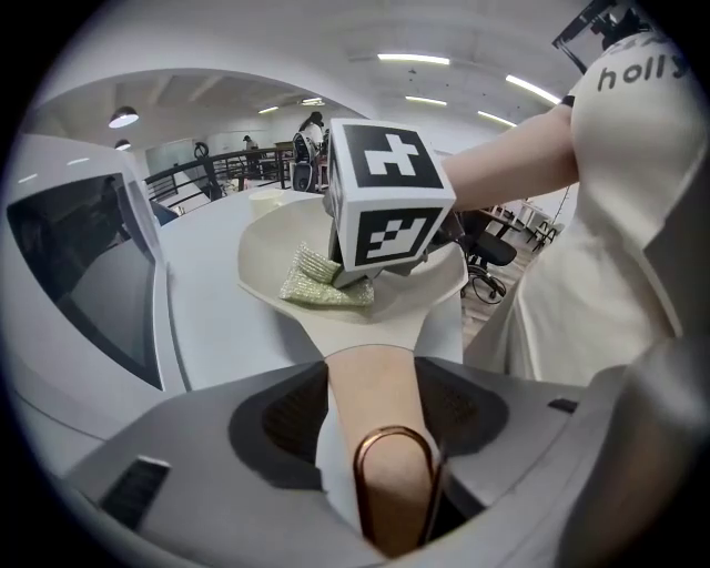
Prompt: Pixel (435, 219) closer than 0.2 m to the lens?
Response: yes

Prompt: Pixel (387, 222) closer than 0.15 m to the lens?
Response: yes

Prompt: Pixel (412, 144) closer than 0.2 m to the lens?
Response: yes

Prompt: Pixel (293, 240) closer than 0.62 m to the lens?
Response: yes

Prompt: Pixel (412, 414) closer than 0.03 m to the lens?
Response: no

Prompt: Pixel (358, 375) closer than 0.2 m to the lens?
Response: yes

